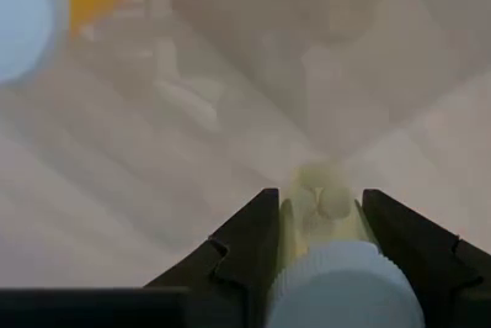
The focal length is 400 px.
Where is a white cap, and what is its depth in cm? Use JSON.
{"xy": [343, 310], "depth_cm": 6.2}
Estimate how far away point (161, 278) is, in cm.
6.1
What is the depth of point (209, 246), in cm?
7.1
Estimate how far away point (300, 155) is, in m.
0.16
